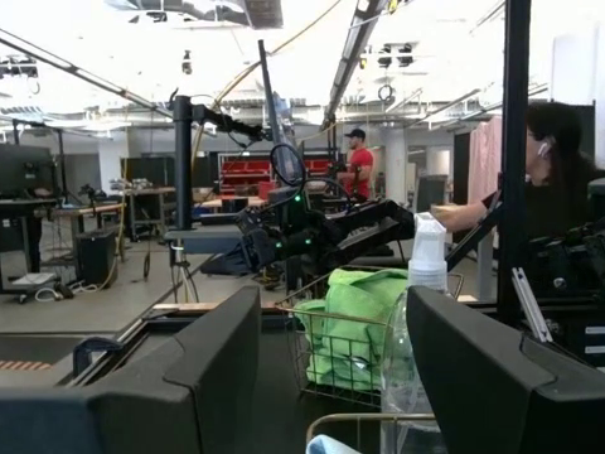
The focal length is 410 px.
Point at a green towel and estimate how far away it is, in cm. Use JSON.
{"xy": [347, 341], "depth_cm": 52.6}
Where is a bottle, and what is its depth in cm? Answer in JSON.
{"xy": [400, 392], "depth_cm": 34.2}
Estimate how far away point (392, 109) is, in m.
5.566
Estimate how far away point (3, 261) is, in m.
4.997
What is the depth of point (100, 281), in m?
4.725
